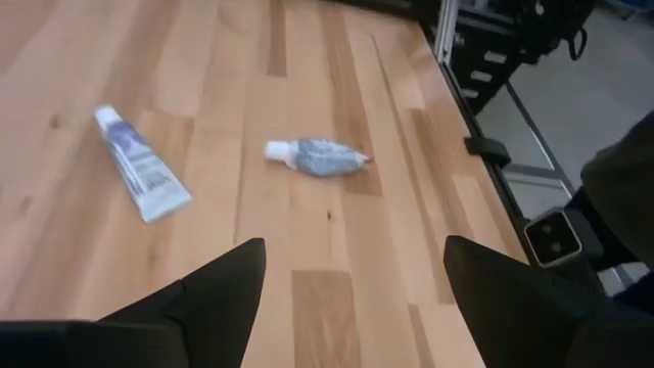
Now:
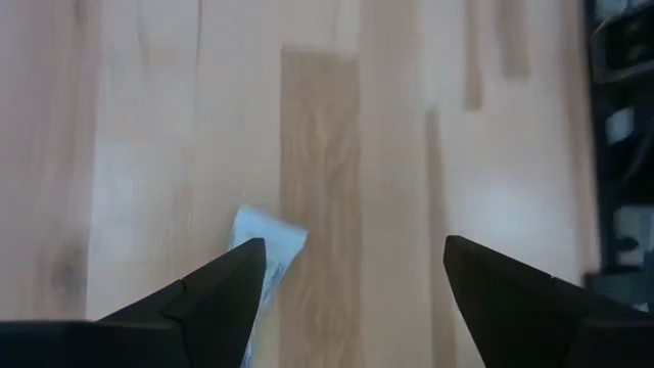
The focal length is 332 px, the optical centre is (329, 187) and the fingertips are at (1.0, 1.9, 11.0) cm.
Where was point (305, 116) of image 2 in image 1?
[312, 322]
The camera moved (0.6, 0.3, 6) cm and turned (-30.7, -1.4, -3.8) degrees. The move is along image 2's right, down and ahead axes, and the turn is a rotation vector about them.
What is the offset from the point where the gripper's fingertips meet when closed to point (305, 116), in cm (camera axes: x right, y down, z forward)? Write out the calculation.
Match in image 1: (312, 322)
Lens distortion: small, but there's too little parallax to triangulate reliably
Depth: about 18.3 cm
Right of the camera = (x - centre x) * depth / focal length = (305 - 329) * 18.3 / 332 = -1.3 cm
Down from the camera = (y - centre y) * depth / focal length = (116 - 187) * 18.3 / 332 = -3.9 cm
From the fingertips = (right, down, depth) - fingertips = (-1.3, -3.9, 18.3) - (1.0, 1.9, 11.0) = (-2.3, -5.8, 7.3) cm
Between the fingers? no
